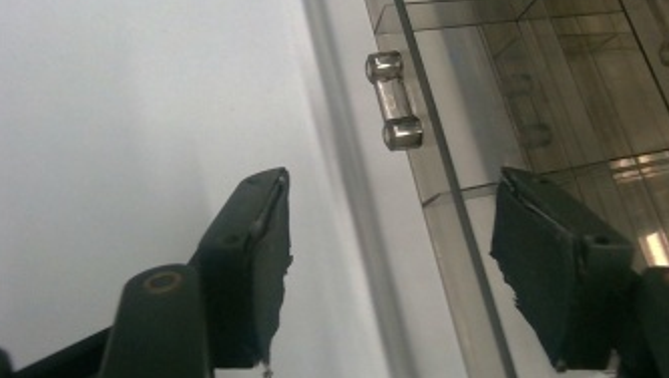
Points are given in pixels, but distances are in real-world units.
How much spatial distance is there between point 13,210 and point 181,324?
131mm

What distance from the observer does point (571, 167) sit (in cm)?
18.4

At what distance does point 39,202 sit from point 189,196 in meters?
0.050

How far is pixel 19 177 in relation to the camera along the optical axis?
15.7 cm

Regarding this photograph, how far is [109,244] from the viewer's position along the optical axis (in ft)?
0.520

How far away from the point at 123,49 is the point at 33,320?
10.4 centimetres

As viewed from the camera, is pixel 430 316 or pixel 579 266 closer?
pixel 579 266

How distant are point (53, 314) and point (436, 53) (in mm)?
190

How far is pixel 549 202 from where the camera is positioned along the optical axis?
83 millimetres

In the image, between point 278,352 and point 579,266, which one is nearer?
point 579,266

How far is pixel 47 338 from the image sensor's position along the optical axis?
0.149 metres

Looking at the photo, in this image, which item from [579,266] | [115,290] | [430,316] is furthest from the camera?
[430,316]

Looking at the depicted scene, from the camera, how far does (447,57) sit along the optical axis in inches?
8.29

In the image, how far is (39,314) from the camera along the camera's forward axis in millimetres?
149

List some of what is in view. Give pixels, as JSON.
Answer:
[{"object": "smoked drawer box", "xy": [573, 137]}]

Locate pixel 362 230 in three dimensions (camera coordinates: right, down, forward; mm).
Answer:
(12, 17, 181)

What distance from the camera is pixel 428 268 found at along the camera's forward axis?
0.184 meters

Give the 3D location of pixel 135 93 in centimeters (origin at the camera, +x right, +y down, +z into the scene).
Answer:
(-7.7, -3.7, 17.2)
